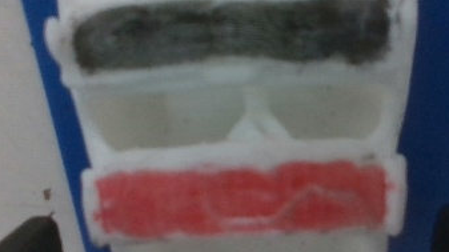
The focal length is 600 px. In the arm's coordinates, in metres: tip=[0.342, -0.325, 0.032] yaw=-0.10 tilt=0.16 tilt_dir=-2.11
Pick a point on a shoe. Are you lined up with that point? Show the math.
Shoe: pixel (232, 34)
Spot straight below the gripper: (259, 183)
Error right in the picture ~ -0.002 m
Error up in the picture ~ 0.050 m
Picture right, in the arm's axes = (cos(yaw), sin(yaw)) = (cos(-0.10), sin(-0.10)) = (0.995, -0.100)
Picture up, in the arm's axes = (-sin(yaw), cos(yaw)) = (0.100, 0.995)
Move = error right * picture right + error up * picture up = -0.002 * (0.995, -0.100) + 0.050 * (0.100, 0.995) = (0.003, 0.050) m
New position = tip + move = (0.342, -0.325) + (0.003, 0.050) = (0.345, -0.275) m
Length of the move = sqrt(0.003**2 + 0.050**2) = 0.050 m
Lined up (within 0.02 m)? 0.050 >= 0.02, so no
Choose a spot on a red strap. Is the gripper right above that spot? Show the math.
Red strap: pixel (245, 220)
Spot straight below the gripper: (259, 183)
Error right in the picture ~ 0.000 m
Error up in the picture ~ 0.023 m, ignoring height (the point only appears below the landing spot because of the viewpoint)
Picture right, in the arm's axes = (cos(yaw), sin(yaw)) = (cos(-0.10), sin(-0.10)) = (0.995, -0.100)
Picture up, in the arm's axes = (-sin(yaw), cos(yaw)) = (0.100, 0.995)
Move = error right * picture right + error up * picture up = 0.000 * (0.995, -0.100) + 0.023 * (0.100, 0.995) = (0.002, 0.023) m
New position = tip + move = (0.342, -0.325) + (0.002, 0.023) = (0.344, -0.302) m
Length of the move = sqrt(0.002**2 + 0.023**2) = 0.023 m
Lined up (within 0.02 m)? 0.023 >= 0.02, so no
